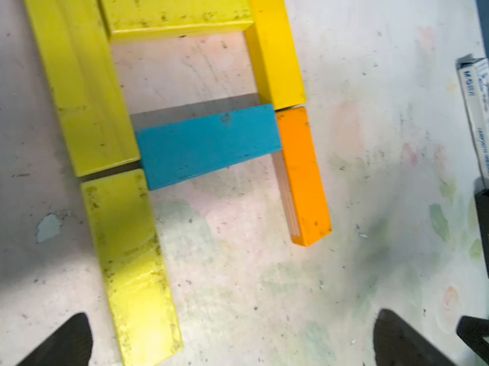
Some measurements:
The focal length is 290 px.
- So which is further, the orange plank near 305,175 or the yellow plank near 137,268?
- the orange plank
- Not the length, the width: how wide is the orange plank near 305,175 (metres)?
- 0.031 metres
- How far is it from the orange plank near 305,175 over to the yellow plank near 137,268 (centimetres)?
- 11.8 centimetres
